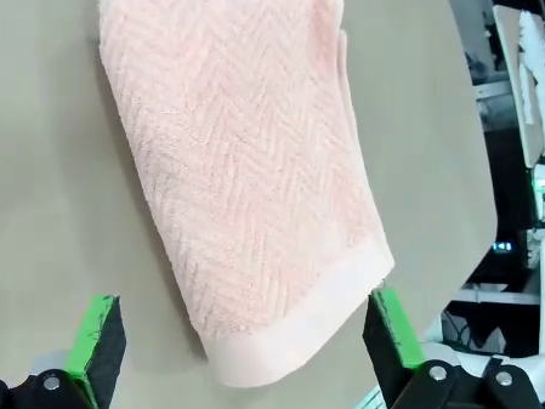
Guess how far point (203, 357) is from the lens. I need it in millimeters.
313 mm
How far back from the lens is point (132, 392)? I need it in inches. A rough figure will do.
11 in
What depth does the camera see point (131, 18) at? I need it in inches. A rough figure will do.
9 in
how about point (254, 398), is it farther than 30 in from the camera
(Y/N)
N
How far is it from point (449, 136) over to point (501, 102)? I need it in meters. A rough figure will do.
1.02 m
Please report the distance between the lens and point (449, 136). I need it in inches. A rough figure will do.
25 in
